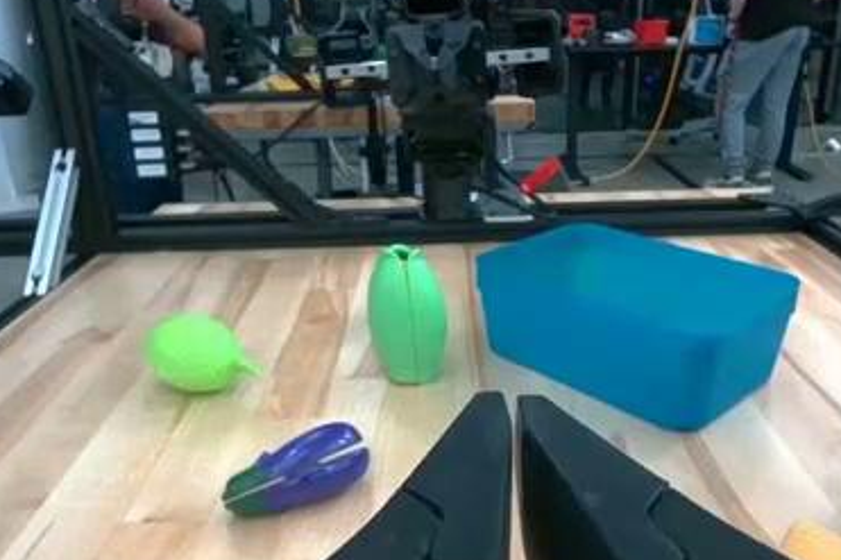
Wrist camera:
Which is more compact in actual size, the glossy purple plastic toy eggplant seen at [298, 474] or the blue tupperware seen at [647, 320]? the glossy purple plastic toy eggplant
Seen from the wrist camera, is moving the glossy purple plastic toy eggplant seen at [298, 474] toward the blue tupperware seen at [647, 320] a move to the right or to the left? right
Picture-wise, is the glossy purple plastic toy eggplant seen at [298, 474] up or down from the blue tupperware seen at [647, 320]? down
